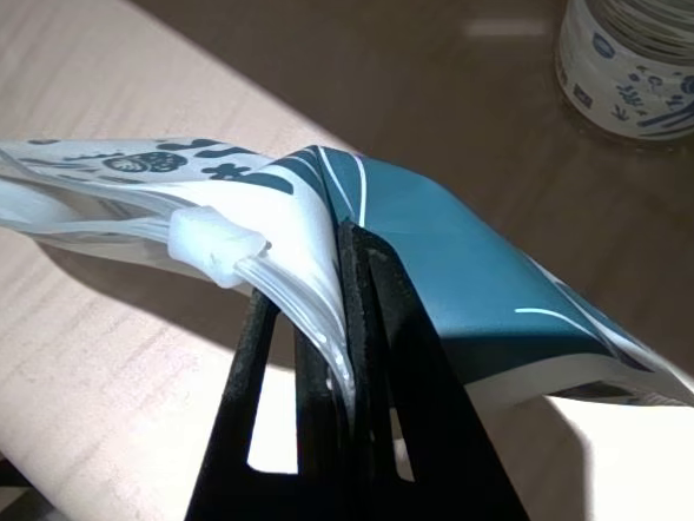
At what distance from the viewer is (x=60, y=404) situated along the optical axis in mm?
318

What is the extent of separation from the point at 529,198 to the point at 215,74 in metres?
0.151

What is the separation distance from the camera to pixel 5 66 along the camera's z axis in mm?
364

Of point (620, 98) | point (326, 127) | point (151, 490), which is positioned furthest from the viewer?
point (326, 127)

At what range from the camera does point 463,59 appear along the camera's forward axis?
337 mm

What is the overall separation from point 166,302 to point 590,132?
0.191 meters

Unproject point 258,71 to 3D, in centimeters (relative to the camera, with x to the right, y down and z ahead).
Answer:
(-4.2, -8.7, 34.7)

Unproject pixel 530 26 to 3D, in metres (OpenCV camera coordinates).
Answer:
(0.077, -0.101, 0.337)

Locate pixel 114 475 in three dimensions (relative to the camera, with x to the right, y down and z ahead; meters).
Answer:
(-0.098, 0.090, 0.308)

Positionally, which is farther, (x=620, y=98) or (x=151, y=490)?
(x=151, y=490)

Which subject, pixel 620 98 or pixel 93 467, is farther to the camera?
pixel 93 467

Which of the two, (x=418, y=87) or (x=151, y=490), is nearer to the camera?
(x=151, y=490)

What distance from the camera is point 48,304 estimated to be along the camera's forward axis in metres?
0.330

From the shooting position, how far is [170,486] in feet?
1.001

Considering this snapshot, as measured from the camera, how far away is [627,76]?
0.258m

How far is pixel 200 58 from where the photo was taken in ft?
1.154

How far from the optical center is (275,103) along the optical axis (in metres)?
0.342

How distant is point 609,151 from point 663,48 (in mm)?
84

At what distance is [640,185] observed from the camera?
314mm

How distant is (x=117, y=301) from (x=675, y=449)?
0.754 ft

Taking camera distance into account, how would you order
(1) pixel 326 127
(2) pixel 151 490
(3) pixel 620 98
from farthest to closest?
(1) pixel 326 127 > (2) pixel 151 490 > (3) pixel 620 98

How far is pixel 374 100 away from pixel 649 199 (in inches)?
4.69

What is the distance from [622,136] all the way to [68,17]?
10.35 inches
